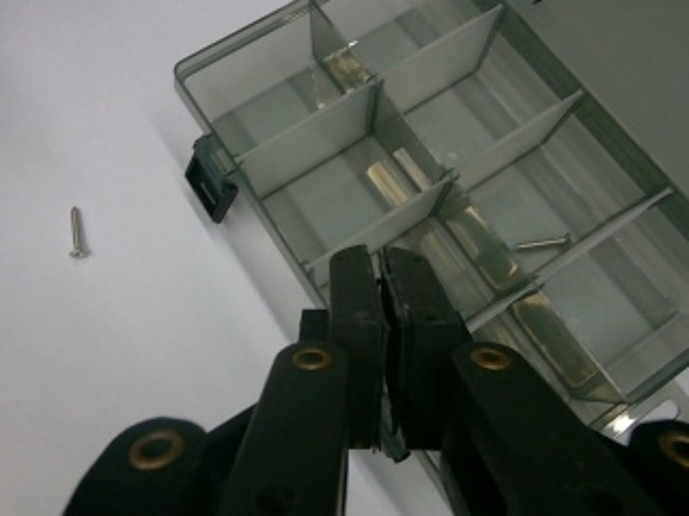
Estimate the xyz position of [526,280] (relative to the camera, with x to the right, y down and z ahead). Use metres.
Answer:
(0.064, 0.008, 0.165)

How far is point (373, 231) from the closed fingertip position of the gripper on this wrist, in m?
0.062

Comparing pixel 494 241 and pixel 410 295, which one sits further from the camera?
pixel 494 241

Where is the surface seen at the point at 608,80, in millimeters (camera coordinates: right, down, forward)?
(121, -82, 215)

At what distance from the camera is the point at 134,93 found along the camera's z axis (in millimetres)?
226

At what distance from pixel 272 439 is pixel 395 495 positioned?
148mm

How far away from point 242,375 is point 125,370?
0.049m

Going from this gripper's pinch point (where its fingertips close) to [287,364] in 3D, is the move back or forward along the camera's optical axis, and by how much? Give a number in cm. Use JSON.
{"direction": "back", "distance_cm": 4.3}

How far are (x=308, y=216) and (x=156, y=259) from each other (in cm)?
7.0

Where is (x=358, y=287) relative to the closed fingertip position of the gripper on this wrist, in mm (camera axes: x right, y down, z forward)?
(-4, -1, -27)

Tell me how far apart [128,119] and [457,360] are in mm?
211

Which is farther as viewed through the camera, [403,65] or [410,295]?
[403,65]

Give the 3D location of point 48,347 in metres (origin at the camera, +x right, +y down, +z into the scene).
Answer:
(-0.125, 0.038, 0.194)

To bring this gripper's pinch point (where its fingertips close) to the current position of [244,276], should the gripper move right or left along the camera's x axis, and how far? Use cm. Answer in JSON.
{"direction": "left", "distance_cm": 5.0}

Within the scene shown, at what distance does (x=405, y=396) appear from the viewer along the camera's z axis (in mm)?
77

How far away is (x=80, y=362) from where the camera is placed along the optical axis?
0.633 feet

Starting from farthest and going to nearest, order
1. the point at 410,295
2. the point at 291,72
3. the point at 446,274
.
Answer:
the point at 291,72, the point at 446,274, the point at 410,295

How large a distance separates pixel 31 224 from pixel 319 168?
133 millimetres

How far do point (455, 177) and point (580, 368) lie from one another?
3.15 inches

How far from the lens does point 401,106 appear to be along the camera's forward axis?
21.3 centimetres

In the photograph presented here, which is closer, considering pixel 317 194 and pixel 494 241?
pixel 494 241

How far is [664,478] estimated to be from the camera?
0.174 ft

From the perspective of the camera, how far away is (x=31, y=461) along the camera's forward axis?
7.21 inches

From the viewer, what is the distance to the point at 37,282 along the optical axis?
20.2 cm

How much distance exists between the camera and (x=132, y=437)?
0.192 feet

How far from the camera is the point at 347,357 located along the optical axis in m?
0.071

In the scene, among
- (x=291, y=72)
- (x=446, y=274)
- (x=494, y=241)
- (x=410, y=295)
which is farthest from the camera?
(x=291, y=72)
